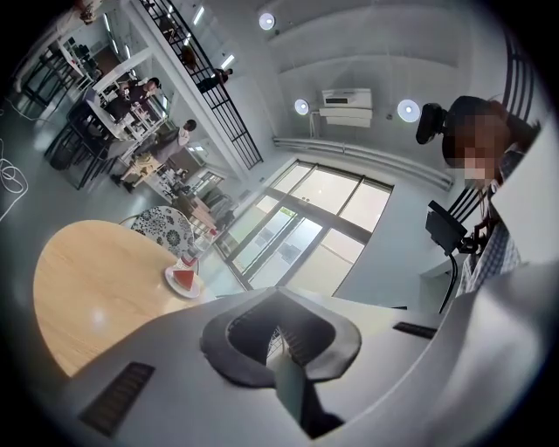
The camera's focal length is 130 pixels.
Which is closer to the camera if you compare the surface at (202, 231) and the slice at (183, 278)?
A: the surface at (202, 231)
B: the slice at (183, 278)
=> B
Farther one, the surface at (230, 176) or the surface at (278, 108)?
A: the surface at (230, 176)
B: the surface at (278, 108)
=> A
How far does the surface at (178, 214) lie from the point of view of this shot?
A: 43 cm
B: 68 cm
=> B
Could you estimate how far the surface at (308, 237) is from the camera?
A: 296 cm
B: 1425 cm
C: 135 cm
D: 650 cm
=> A
